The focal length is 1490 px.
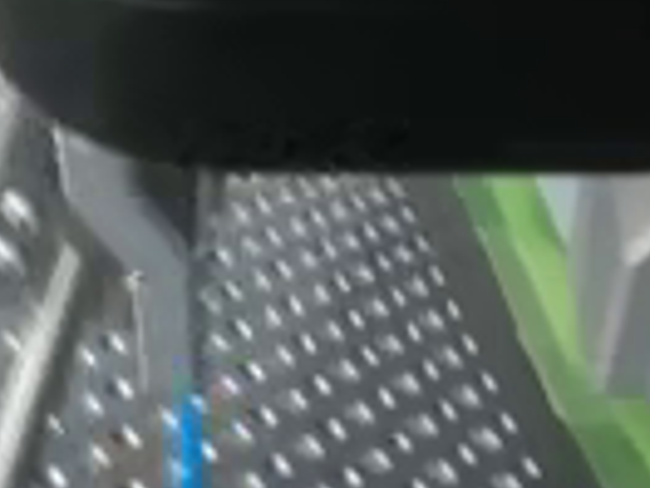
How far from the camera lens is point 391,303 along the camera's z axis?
0.476 metres

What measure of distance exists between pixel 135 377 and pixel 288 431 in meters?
0.043

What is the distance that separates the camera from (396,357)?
448mm

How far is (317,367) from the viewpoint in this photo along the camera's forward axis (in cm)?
42.5

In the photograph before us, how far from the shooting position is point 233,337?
422 millimetres

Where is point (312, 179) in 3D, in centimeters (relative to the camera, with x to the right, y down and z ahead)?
(-0.4, -2.3, 53.5)

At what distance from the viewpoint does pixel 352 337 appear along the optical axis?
0.448 meters

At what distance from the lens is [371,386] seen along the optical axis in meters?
0.428

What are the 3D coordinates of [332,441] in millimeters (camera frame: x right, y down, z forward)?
(2, 53, 397)

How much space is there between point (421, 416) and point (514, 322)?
3.33 inches

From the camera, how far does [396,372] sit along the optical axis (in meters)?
0.440

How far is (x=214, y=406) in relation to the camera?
15.35 inches

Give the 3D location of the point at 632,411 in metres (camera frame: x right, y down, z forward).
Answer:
(0.097, 0.053, 0.475)

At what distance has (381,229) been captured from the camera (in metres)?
0.521
